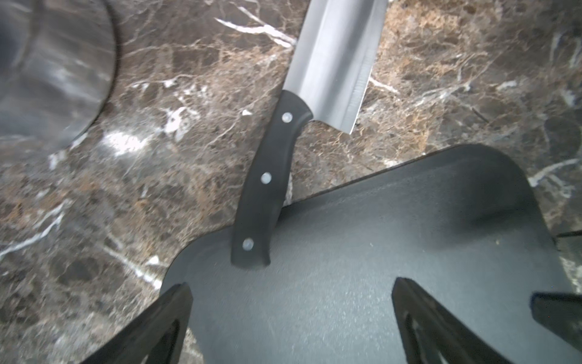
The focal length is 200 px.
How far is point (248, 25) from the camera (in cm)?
18.3
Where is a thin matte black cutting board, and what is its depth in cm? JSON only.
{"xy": [441, 221], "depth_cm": 16.3}
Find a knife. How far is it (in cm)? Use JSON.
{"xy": [330, 69], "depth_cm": 16.8}
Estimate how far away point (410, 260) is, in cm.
16.2
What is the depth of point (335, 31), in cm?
17.2
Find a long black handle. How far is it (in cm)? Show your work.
Position in the image: (261, 200)
Edges: (243, 268), (294, 94)
Size in the image = sqrt((294 - 243)^2 + (268 - 94)^2) = 181 px
True size ≈ 13.8 cm
Distance = focal length * true size / size in the image = 200 * 13.8 / 181 = 15.2 cm
